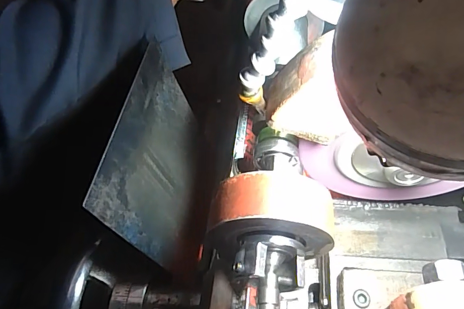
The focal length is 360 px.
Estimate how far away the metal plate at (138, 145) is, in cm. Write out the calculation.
Endpoints: (156, 44), (86, 211)
Physical size ≈ 17.5 cm
Apparent size = sqrt((156 - 86)^2 + (211 - 44)^2) = 181 px
Distance = focal length * physical size / apparent size = 360 * 17.5 / 181 = 34.8 cm
